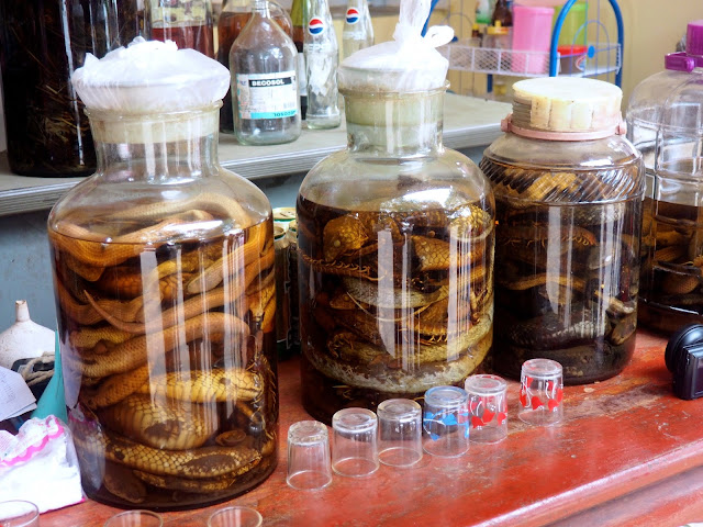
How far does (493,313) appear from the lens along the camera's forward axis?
3.04 ft

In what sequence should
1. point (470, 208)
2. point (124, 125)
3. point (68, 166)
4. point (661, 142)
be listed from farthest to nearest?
point (68, 166), point (661, 142), point (470, 208), point (124, 125)

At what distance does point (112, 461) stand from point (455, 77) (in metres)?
3.47

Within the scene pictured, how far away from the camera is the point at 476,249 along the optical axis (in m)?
0.81

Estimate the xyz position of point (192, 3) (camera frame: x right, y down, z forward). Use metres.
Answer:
(-0.29, -0.47, 1.57)

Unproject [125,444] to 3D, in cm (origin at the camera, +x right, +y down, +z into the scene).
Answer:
(-18, 14, 69)

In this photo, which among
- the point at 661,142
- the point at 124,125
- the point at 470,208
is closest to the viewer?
the point at 124,125

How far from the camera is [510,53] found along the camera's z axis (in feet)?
9.70

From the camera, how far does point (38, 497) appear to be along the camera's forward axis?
0.71m

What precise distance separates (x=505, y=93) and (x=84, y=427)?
9.30 feet

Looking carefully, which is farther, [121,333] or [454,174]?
[454,174]

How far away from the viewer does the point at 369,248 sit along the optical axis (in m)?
0.77

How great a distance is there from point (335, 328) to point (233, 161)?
2.17ft

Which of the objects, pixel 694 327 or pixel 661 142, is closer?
pixel 694 327

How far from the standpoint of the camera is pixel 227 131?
170cm

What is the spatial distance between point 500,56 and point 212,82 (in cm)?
244

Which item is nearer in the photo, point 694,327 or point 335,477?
point 335,477

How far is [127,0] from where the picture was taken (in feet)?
4.12

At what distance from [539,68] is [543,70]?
0.6 inches

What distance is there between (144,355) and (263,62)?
3.25 feet

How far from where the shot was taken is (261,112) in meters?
1.52

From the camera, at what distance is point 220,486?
72 cm

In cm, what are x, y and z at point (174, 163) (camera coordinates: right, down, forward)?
(-14, -8, 69)
